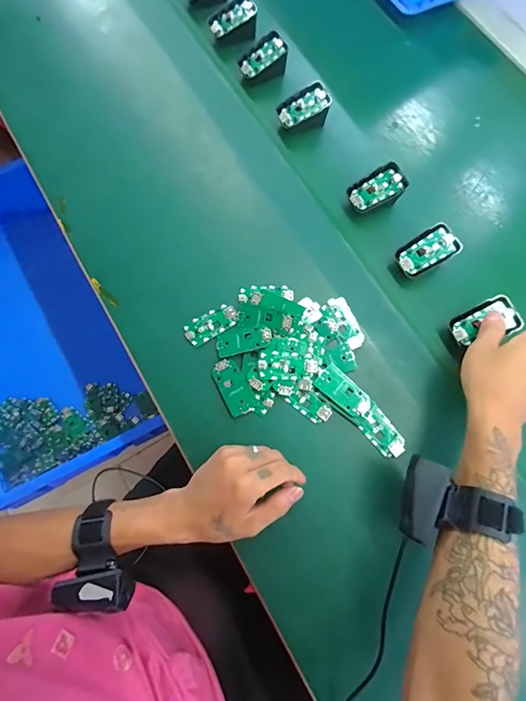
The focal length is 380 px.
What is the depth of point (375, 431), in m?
0.41
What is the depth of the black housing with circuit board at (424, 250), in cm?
46.5
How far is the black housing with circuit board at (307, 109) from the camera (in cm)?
52.8
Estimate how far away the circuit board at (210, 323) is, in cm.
45.0
